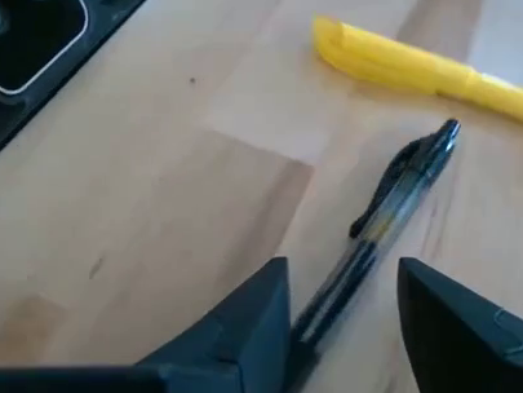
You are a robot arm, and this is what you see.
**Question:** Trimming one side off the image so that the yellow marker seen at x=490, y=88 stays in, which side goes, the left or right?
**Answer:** left

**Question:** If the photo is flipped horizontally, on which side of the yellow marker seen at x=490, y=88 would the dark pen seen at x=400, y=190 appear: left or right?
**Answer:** right

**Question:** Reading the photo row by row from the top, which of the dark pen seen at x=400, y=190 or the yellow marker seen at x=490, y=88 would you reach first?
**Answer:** the yellow marker

